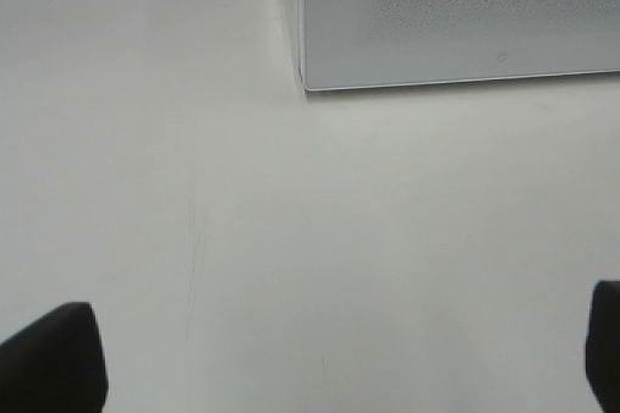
Prompt: Where is the microwave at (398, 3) relative to my fingertips, in my own frame? Answer in a sentence.
Response: I can touch the microwave with my fingertips by moving 1.7 inches right, 1.6 inches up and 14.8 inches forward.

